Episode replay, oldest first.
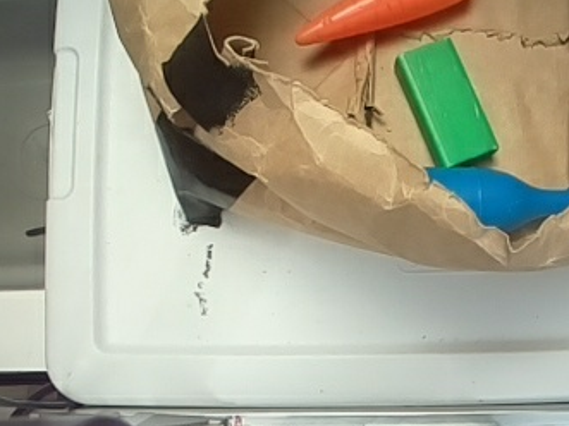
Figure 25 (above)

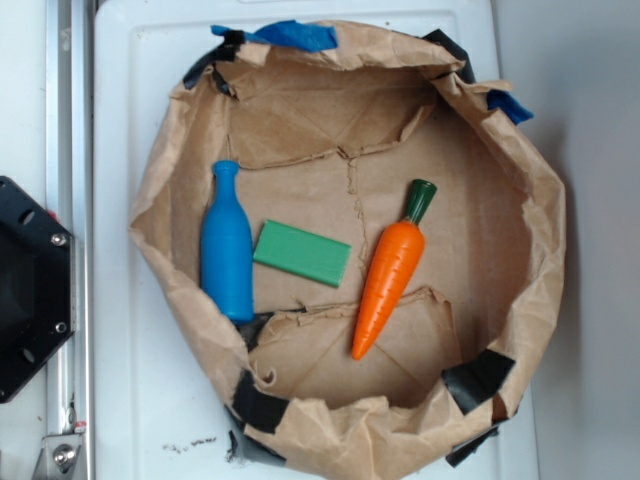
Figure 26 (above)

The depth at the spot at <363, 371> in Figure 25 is 10.7 inches.
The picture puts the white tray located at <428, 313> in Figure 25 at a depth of 10.7 inches.
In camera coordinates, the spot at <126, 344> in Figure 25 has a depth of 11.5 inches.
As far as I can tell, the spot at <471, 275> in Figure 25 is 10.7 inches from the camera.
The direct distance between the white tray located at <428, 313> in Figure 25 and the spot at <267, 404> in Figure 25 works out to 3.6 inches.
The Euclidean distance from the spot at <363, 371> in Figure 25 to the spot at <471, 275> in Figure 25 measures 2.8 inches.
